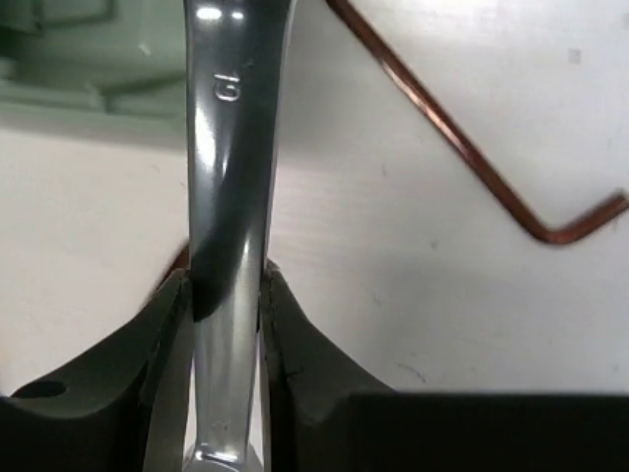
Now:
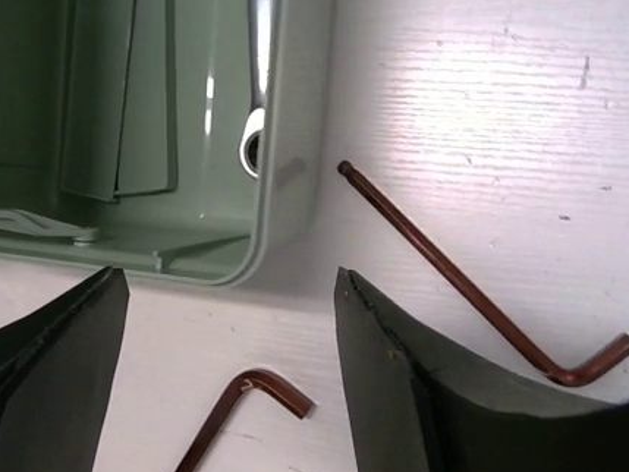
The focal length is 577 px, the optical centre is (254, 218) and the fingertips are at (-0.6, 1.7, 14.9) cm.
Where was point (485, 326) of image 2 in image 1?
[471, 180]
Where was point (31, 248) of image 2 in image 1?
out of view
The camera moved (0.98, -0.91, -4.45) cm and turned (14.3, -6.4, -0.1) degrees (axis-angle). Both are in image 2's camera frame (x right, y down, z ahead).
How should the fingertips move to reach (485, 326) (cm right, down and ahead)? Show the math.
Match in image 1: (471, 180)
Lens distortion: small
Without the rotation = (471, 180) rotated by (-14.3, 6.4, 0.1) degrees = (552, 328)
Parallax in x = 552 - 485 = 67 px
Pixels from centre = 552 - 254 = 298 px
Depth = (focal length * move right - pixels from centre * move ahead) / parallax = (577 * 0.98 - 298 * (-4.45)) / 67 = (565.46 - (-1326.1)) / 67 = 1891.56 / 67 = 28.2 cm
Right of the camera ≈ 11.4 cm
Down from the camera ≈ 5.4 cm
From the fingertips = (right, down, depth) - fingertips = (11.4, 5.4, 28.2) - (-0.6, 1.7, 14.9) = (12.0, 3.7, 13.3) cm
Between the fingers? no
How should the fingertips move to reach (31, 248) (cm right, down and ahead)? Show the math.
Match in image 1: out of view, so can't triangulate
Depth ≈ 27.2 cm
Right of the camera = (x - centre x) * depth / focal length = (31 - 254) * 27.2 / 577 = -10.5 cm
Down from the camera = (y - centre y) * depth / focal length = (248 - 218) * 27.2 / 577 = 1.4 cm
From the fingertips = (right, down, depth) - fingertips = (-10.5, 1.4, 27.2) - (-0.6, 1.7, 14.9) = (-9.9, -0.3, 12.3) cm
Between the fingers? no
